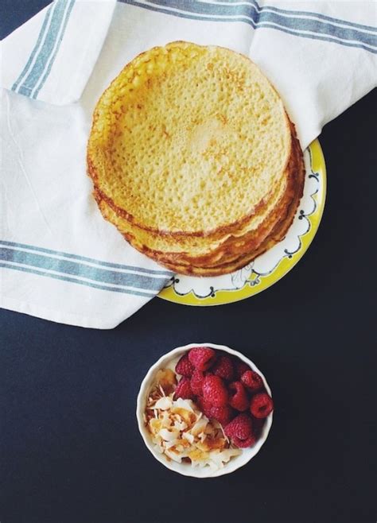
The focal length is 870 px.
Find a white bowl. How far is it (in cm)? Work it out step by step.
Pixel: (188, 467)
Endpoints: (158, 361), (233, 470)
Apparent size = sqrt((233 - 158)^2 + (470 - 361)^2) = 132 px
Actual size: about 9.6 cm
Depth = focal length * actual size / apparent size = 870 * 9.6 / 132 = 63.3 cm
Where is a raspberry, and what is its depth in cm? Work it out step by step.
Pixel: (215, 391)
Endpoints: (207, 375), (222, 406)
Apparent size = sqrt((222 - 207)^2 + (406 - 375)^2) = 34 px
Actual size: about 2.4 cm
Depth = focal length * actual size / apparent size = 870 * 2.4 / 34 = 61.4 cm
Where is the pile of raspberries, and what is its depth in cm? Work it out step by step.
Pixel: (225, 393)
Endpoints: (184, 354), (261, 428)
Apparent size = sqrt((261 - 184)^2 + (428 - 354)^2) = 107 px
Actual size: about 7.6 cm
Depth = focal length * actual size / apparent size = 870 * 7.6 / 107 = 61.8 cm
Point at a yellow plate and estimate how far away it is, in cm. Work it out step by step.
Pixel: (266, 261)
Endpoints: (201, 305), (325, 191)
Apparent size = sqrt((325 - 201)^2 + (305 - 191)^2) = 168 px
Actual size: about 11.9 cm
Depth = focal length * actual size / apparent size = 870 * 11.9 / 168 = 61.6 cm
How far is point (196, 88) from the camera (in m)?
0.630
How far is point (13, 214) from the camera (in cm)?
64.4
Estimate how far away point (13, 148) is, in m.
0.644
